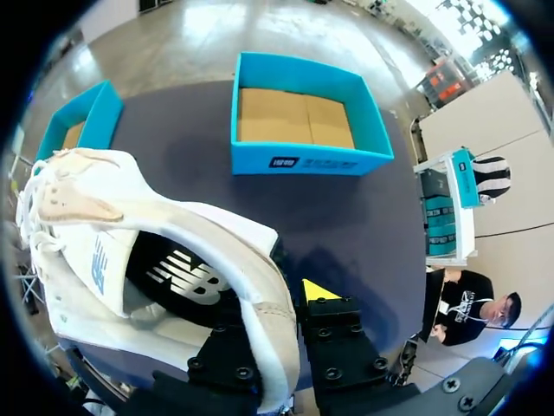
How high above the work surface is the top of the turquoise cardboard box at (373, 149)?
13.7cm

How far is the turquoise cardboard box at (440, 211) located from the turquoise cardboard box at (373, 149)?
112.5cm

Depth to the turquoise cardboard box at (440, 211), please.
105.2cm

